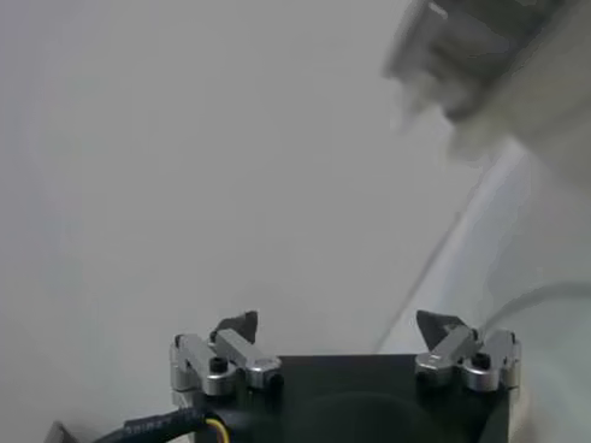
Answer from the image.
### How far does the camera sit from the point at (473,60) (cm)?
25.5

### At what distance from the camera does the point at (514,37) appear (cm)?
22.9

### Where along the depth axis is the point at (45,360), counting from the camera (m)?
0.770

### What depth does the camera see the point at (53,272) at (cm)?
73.1

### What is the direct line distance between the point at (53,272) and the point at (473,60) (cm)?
75.6

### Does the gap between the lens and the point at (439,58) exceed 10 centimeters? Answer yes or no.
yes

